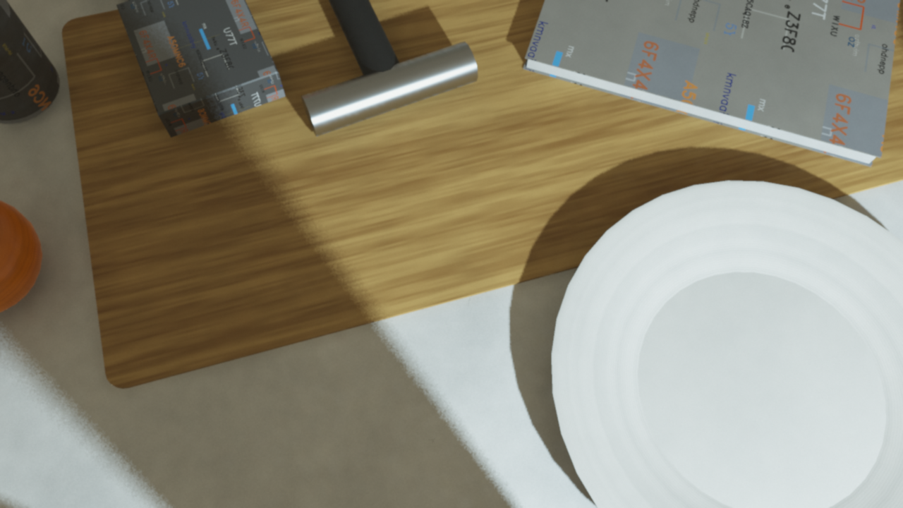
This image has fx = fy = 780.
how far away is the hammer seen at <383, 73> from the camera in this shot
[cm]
48.8 cm.

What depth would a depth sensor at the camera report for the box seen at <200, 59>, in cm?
48.7 cm.

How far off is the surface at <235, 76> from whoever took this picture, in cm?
48.3 cm.

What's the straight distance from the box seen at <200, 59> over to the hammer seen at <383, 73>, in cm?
11.4 cm.

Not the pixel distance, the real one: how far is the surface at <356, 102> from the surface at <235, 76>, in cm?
7.6 cm.

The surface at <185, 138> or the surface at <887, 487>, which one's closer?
The surface at <887, 487>.

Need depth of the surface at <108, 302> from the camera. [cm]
45.2 cm.

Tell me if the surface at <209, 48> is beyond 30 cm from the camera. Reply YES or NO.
YES.

